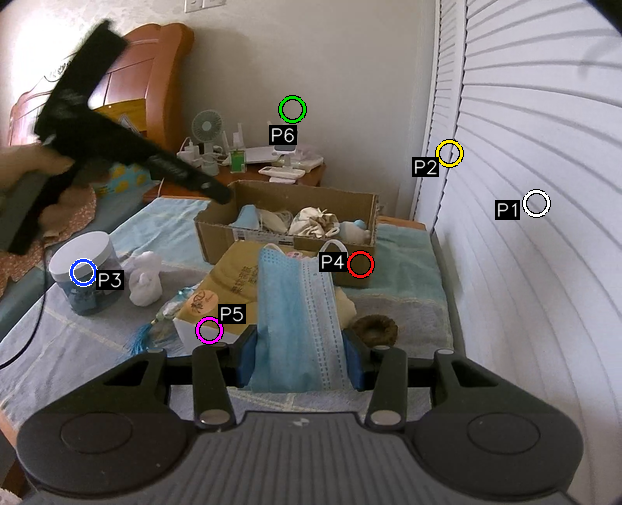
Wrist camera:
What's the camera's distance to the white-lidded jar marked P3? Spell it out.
twenty-seven centimetres
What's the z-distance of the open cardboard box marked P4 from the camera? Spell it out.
thirty-two centimetres
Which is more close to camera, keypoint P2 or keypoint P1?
keypoint P1
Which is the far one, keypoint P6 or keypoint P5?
keypoint P6
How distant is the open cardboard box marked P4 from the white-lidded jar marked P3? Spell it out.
thirty-three centimetres
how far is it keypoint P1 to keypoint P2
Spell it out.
thirty centimetres
